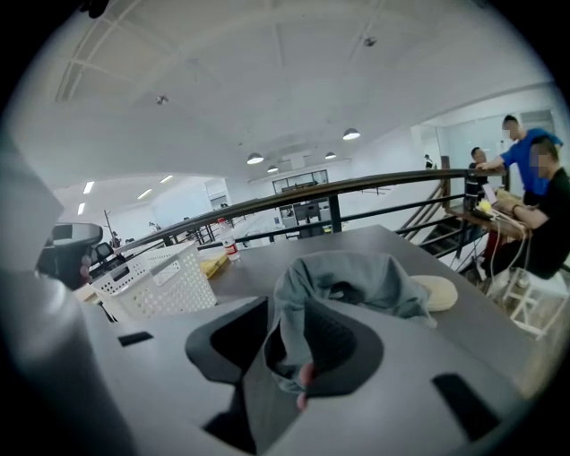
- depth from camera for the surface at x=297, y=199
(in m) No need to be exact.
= 0.79
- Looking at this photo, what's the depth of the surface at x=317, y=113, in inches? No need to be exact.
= 141
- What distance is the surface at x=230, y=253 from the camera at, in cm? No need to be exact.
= 67
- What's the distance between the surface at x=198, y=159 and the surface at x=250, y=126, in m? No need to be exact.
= 1.92
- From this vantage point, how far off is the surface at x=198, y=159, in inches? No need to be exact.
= 128
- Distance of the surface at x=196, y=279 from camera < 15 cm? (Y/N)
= N
